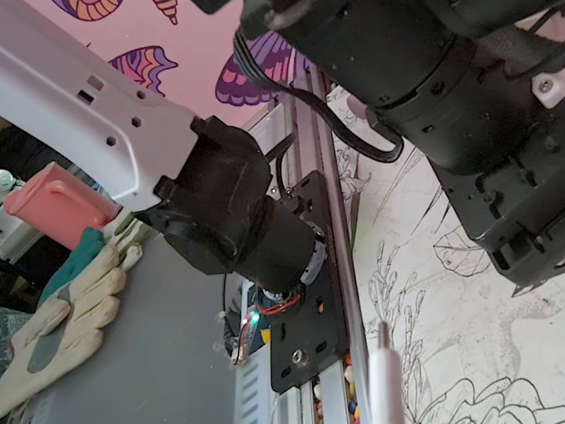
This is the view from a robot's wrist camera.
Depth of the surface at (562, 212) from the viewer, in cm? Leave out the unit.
19.1
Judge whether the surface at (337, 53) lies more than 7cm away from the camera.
Yes
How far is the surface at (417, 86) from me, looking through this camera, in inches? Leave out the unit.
6.7
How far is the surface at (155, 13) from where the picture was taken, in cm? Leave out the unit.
63.4
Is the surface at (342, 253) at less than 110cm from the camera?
Yes
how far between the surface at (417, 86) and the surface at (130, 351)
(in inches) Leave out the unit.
21.1
